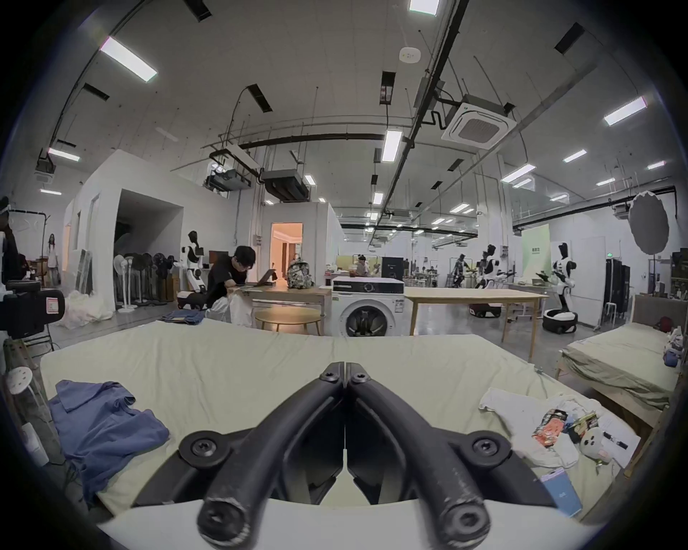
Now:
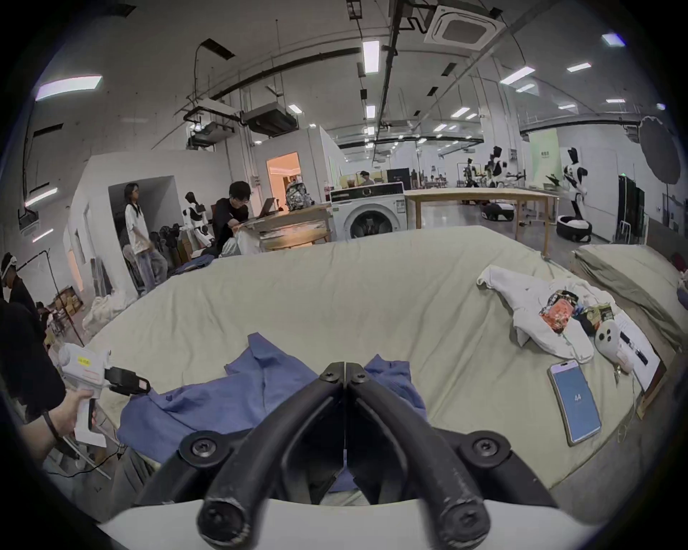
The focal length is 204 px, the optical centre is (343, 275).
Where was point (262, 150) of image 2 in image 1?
[271, 212]
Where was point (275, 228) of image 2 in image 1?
[270, 300]
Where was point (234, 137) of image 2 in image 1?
[248, 191]
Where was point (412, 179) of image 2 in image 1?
[404, 269]
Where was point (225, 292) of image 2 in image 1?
[217, 372]
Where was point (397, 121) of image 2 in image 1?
[399, 211]
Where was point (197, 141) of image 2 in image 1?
[215, 183]
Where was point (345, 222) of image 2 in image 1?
[342, 312]
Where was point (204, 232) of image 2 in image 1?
[197, 276]
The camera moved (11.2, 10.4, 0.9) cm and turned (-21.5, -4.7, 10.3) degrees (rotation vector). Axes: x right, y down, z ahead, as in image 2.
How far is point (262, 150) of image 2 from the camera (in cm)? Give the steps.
Same point in image 1: (271, 212)
Lens distortion: too large to triangulate
Depth ≈ 570.2 cm
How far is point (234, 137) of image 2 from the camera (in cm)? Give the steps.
Same point in image 1: (248, 191)
Lens distortion: too large to triangulate
Depth ≈ 487.5 cm
